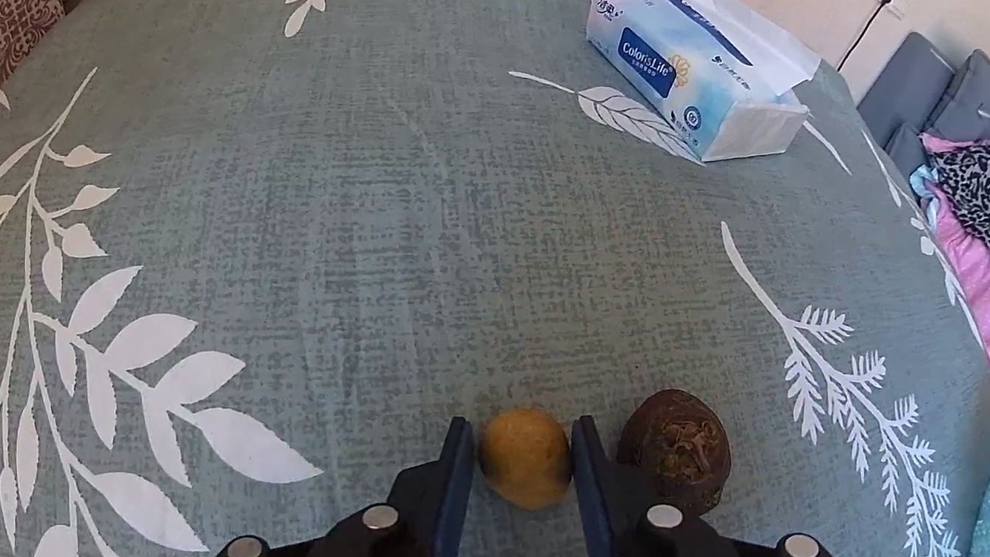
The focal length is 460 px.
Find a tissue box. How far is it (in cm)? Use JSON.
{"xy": [701, 80], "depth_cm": 19.6}
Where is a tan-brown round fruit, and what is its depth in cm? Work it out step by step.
Position in the image: (524, 445)
Endpoints: (482, 464), (568, 454)
Apparent size = √((568 − 482)² + (464 − 454)²) = 87 px
Real size ≈ 2.3 cm
Distance from the camera = focal length × real size / apparent size = 460 × 2.3 / 87 = 12.2 cm
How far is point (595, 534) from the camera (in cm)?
8.5
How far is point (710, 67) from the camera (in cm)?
19.5
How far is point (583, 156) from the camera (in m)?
0.20
